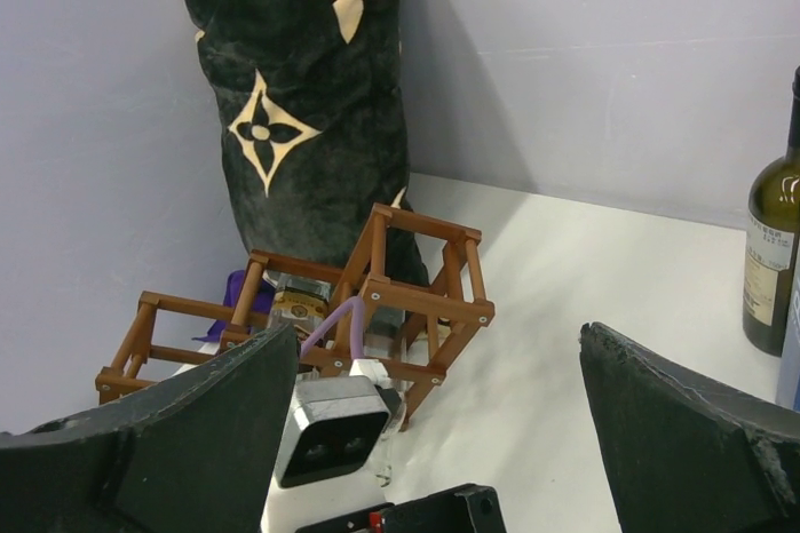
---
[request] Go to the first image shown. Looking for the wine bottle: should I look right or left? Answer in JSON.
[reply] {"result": "right"}
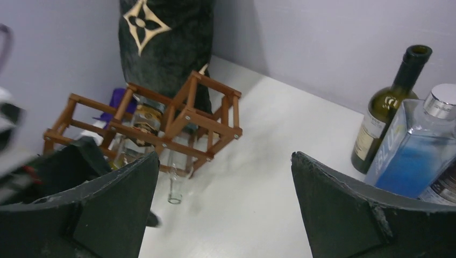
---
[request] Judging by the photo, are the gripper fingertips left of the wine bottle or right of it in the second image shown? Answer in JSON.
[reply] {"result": "left"}
